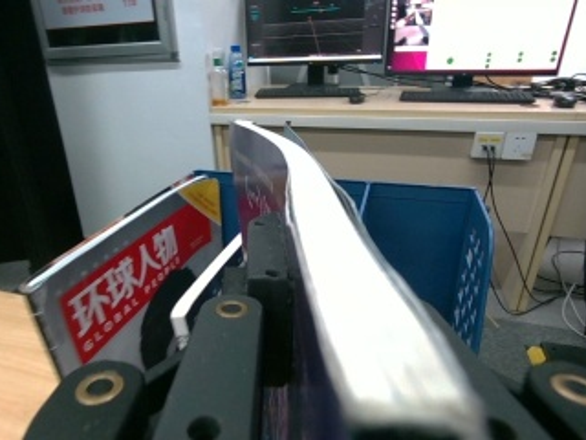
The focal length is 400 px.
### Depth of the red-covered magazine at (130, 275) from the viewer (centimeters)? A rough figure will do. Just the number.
28

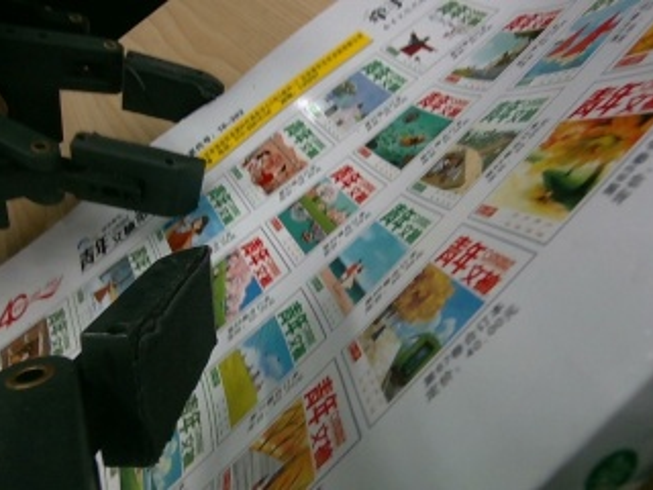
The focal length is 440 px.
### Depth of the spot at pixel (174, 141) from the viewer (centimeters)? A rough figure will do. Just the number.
18

